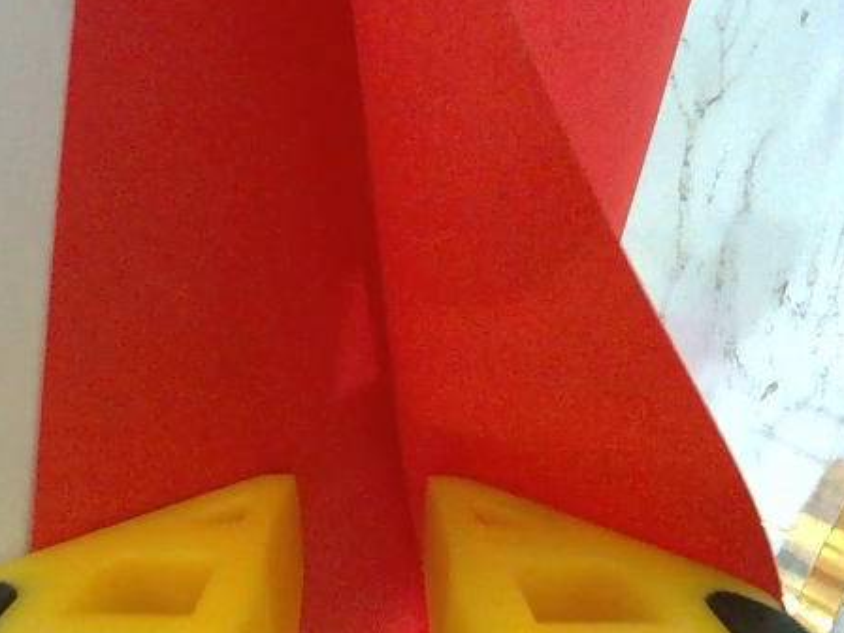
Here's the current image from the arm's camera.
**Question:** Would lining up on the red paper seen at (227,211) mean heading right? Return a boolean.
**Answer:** False

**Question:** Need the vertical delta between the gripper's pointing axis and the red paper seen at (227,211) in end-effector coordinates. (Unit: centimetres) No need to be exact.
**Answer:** Just 4 cm up.

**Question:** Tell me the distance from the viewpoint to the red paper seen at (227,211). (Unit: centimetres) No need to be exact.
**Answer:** Approximately 7 cm.

